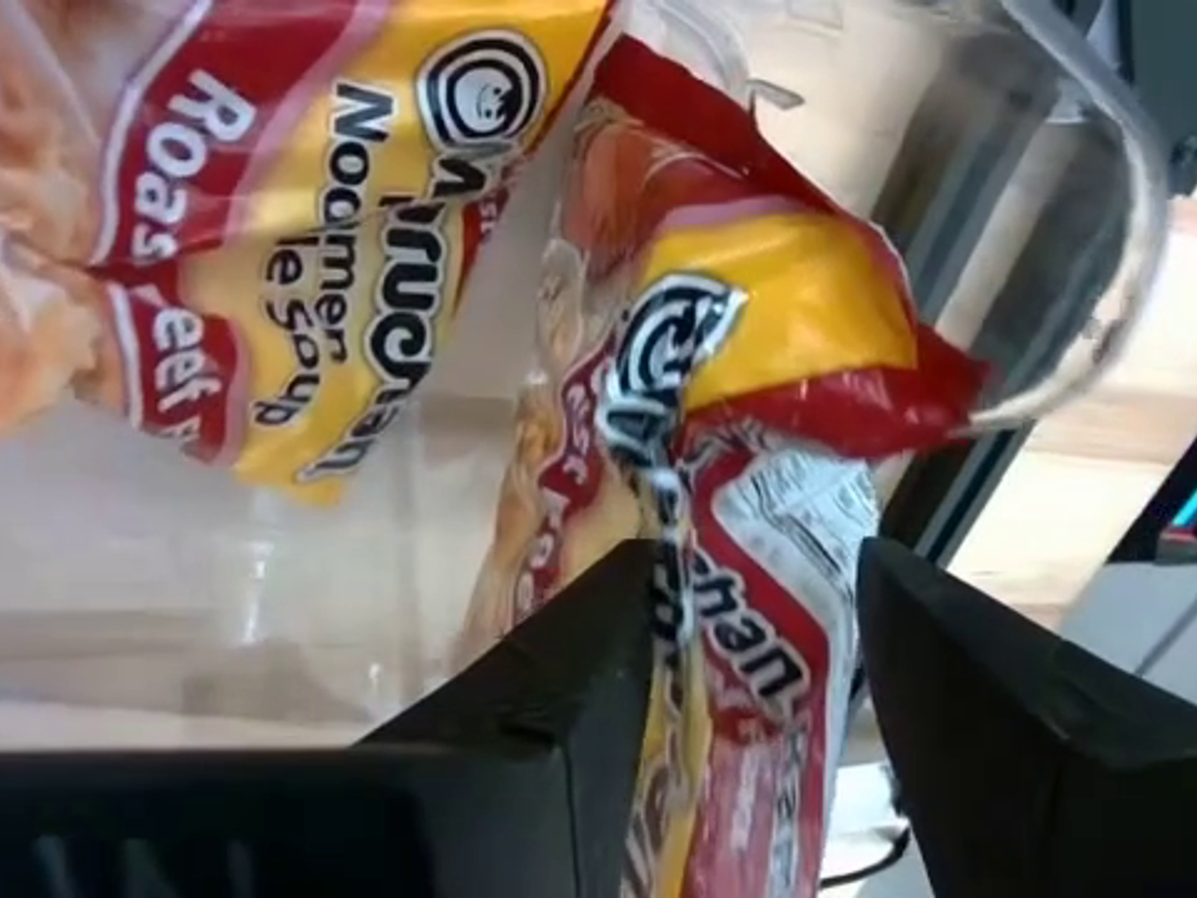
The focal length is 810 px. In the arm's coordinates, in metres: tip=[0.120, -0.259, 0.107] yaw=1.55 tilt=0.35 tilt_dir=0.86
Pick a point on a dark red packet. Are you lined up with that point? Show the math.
Dark red packet: pixel (769, 427)
Where the gripper would land: (776, 581)
Gap right in the picture ≈ 0.000 m
Gap up in the picture ≈ 0.022 m
Picture right, in the arm's axes = (cos(yaw), sin(yaw)) = (cos(1.55), sin(1.55)) = (0.021, 1.000)
Picture up, in the arm's axes = (-sin(yaw), cos(yaw)) = (-1.000, 0.021)
Move = gap right × picture right + gap up × picture up = 0.000 × (0.021, 1.000) + 0.022 × (-1.000, 0.021) = (-0.022, 0.000) m
Goal = tip + move = (0.120, -0.259) + (-0.022, 0.000) = (0.098, -0.259) m
Distance to move = √((-0.022)² + 0.000²) = 0.022 m
Lined up (within 0.02 m)? 0.022 ≥ 0.02, so no
